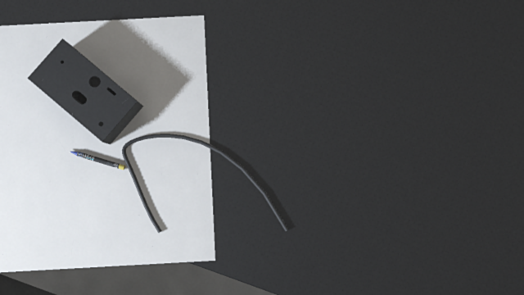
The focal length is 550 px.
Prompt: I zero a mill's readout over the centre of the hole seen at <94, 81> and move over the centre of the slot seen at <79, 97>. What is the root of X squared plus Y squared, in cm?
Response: 3.5

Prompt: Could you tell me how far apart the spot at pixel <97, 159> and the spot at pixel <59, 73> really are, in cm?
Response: 15.3

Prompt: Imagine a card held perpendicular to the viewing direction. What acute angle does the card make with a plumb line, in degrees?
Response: 85

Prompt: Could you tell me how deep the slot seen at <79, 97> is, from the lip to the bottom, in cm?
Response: 2.7

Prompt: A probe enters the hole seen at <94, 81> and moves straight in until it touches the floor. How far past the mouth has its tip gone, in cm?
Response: 1.0

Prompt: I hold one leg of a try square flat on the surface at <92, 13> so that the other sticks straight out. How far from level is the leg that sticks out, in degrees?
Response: 90

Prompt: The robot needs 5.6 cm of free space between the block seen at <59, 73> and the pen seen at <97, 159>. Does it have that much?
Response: nope

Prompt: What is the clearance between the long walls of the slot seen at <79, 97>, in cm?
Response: 1.5

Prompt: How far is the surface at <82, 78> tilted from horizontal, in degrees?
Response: 0

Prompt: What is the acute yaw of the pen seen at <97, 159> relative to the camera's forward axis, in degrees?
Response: 75

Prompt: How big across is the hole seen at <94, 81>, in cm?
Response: 1.9

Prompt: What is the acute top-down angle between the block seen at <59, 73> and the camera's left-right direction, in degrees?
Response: 40

